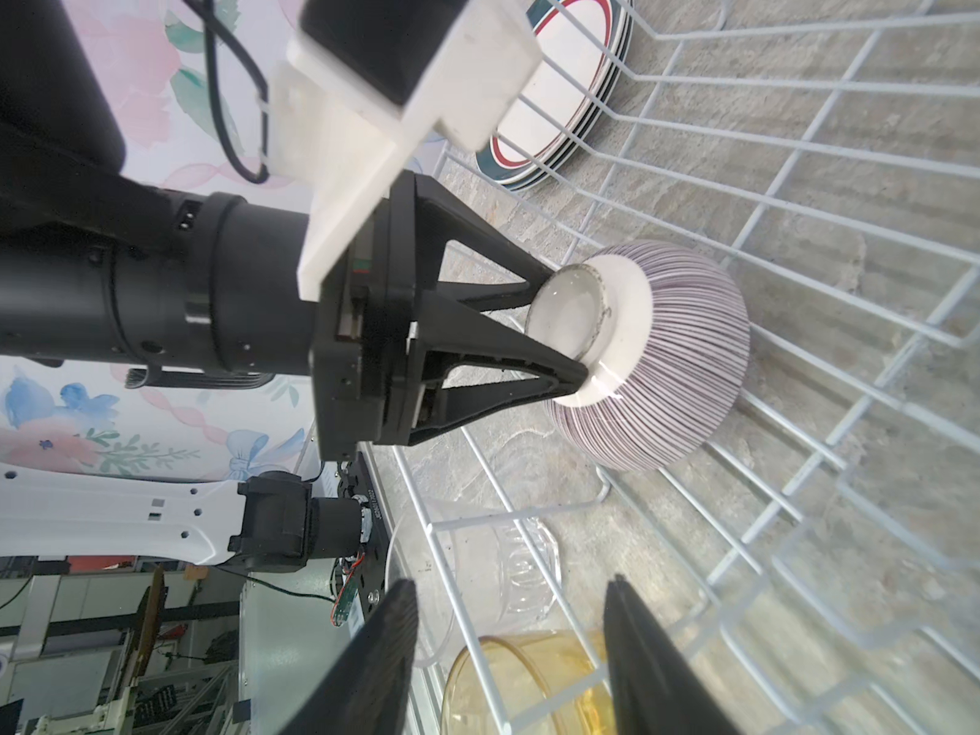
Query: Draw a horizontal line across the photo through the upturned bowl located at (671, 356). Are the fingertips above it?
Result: No.
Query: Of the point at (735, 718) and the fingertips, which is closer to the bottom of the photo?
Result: The point at (735, 718).
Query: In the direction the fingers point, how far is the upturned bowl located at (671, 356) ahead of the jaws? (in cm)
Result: Roughly 8.7 centimeters.
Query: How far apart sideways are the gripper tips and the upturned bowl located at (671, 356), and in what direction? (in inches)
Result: Right by 2.6 inches.
